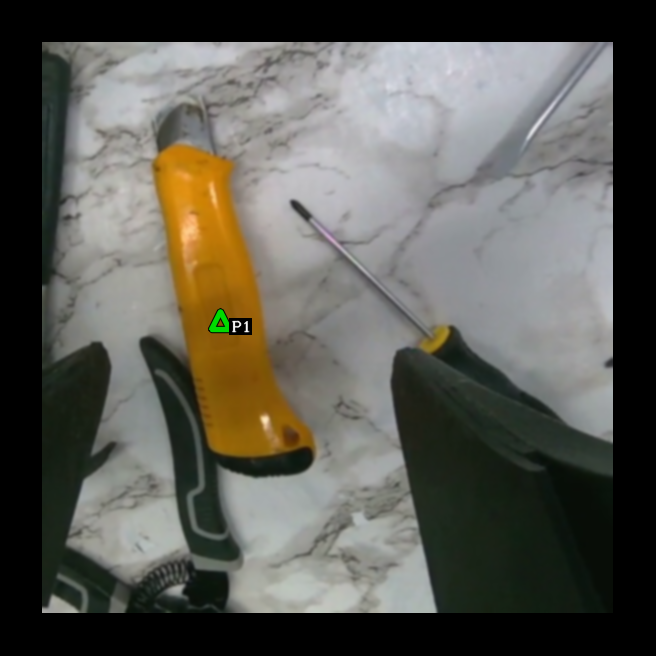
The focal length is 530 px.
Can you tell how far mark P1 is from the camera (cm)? 19.0 cm.
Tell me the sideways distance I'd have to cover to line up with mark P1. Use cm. Left: 1.3 cm.
